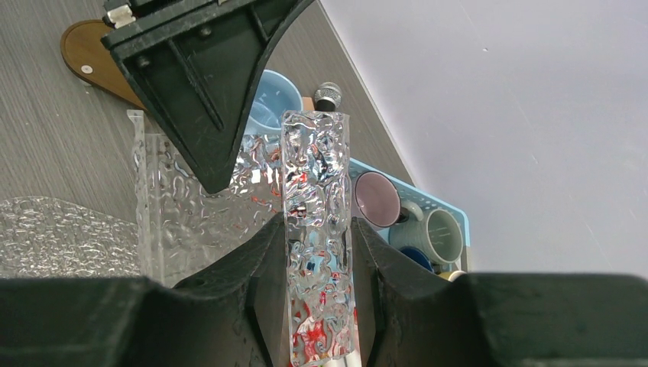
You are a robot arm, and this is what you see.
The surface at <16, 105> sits 372 millimeters from the camera.
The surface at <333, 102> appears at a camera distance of 580 millimeters.
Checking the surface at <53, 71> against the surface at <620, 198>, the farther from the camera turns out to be the surface at <620, 198>.
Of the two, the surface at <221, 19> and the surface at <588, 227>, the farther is the surface at <588, 227>.
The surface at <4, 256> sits 325 millimeters from the camera.
